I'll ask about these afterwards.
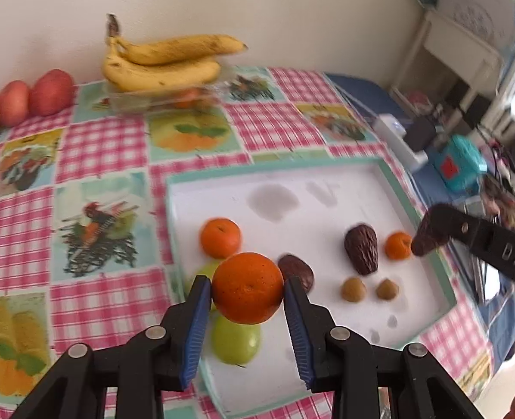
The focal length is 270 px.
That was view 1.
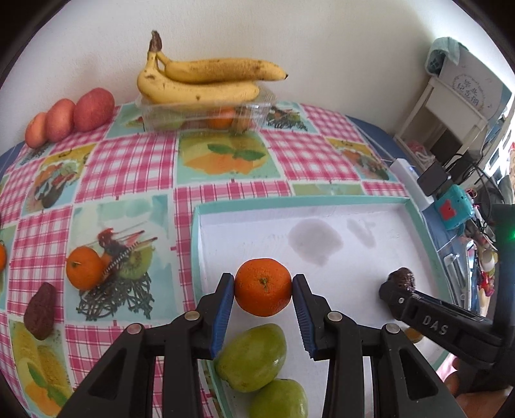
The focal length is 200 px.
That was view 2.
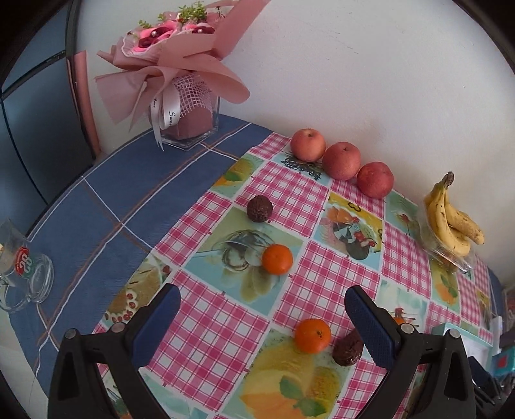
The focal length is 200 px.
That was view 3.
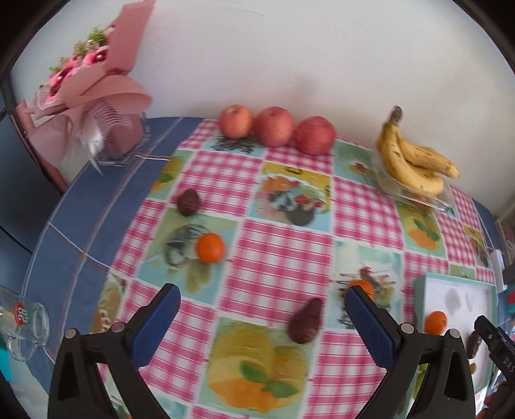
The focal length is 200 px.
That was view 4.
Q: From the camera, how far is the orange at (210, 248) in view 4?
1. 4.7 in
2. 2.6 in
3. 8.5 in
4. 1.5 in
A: 3
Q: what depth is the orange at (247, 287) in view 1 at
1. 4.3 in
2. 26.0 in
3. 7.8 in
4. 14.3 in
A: 1
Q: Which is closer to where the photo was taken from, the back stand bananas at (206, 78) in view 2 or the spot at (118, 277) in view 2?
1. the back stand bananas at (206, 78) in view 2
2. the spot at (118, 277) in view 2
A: 2
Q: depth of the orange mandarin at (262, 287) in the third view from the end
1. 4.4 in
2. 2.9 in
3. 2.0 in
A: 1
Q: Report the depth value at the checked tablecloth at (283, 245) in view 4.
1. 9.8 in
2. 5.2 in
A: 1
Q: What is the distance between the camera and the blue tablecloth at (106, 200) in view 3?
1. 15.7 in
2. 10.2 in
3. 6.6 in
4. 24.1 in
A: 2
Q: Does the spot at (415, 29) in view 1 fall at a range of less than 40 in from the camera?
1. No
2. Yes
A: 2
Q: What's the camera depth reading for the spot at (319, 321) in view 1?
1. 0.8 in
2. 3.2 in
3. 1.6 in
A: 2
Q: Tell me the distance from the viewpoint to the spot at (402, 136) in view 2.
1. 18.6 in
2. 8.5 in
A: 1
